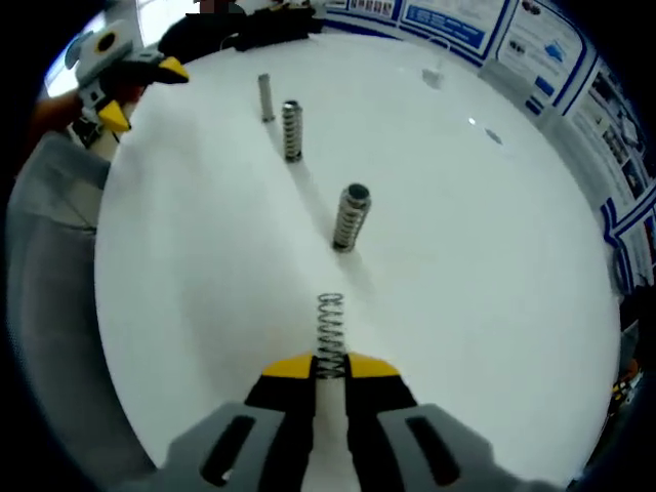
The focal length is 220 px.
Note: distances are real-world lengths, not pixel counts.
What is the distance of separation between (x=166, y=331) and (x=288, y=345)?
93 millimetres

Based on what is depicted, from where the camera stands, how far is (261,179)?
0.168 m

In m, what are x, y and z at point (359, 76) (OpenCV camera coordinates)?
(0.048, -0.305, 0.276)

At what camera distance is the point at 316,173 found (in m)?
0.175

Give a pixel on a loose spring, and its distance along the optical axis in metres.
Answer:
(330, 326), 0.130 metres

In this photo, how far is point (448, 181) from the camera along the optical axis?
190 millimetres

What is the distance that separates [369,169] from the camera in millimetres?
183

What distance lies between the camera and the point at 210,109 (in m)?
0.214

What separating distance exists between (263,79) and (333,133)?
3.71 inches

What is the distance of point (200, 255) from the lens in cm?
13.9

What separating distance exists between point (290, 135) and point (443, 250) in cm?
15.1

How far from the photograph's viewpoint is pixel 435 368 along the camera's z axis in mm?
123

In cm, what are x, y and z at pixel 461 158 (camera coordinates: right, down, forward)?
(16.0, -11.7, 21.1)

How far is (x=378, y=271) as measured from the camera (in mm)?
147

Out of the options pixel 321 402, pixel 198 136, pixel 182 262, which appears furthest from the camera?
pixel 198 136

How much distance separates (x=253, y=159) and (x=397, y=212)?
0.449ft

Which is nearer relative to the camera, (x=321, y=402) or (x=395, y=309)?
(x=321, y=402)

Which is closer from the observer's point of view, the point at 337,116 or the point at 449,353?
the point at 449,353
